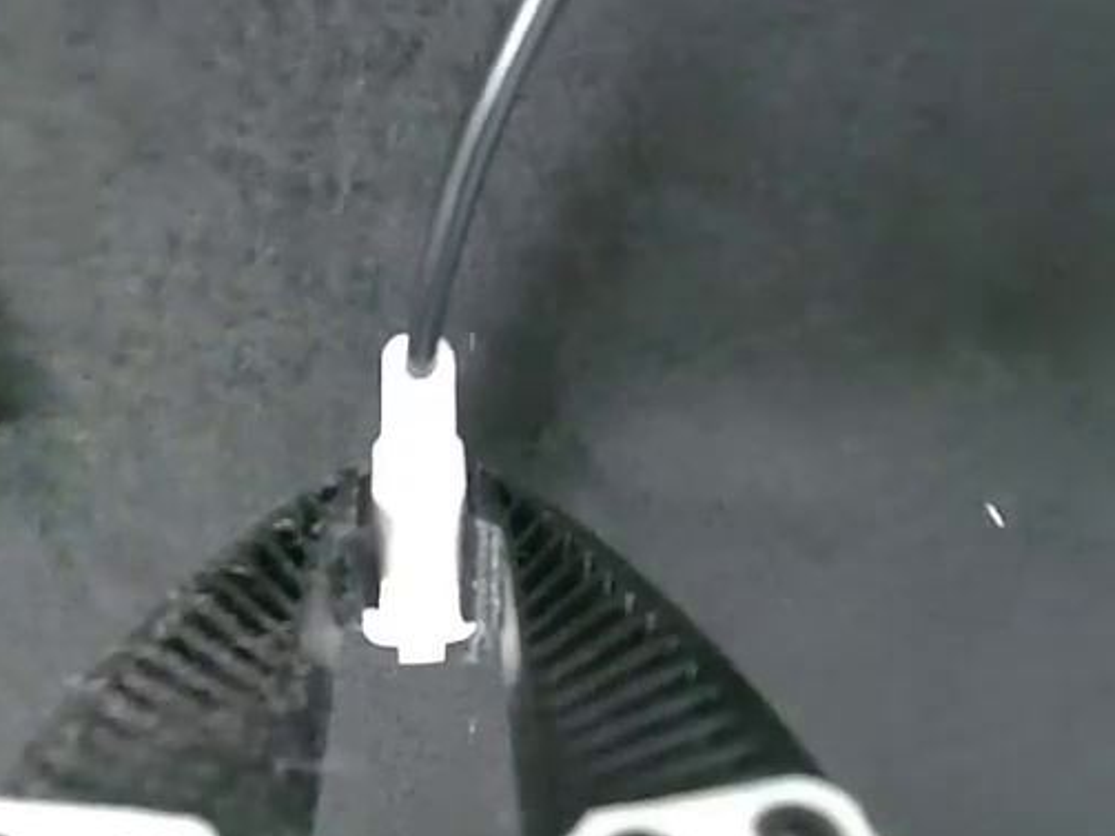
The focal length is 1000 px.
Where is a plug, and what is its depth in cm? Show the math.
Pixel: (420, 433)
Edge pixels: (418, 378), (418, 664)
Size in pixels = 664 - 378 = 286 px
Real size ~ 3.5 cm
Distance from the camera = focal length * real size / size in pixels = 1000 * 3.5 / 286 = 12.2 cm
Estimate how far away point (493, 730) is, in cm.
17.7
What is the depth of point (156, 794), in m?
0.083
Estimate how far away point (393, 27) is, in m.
0.113
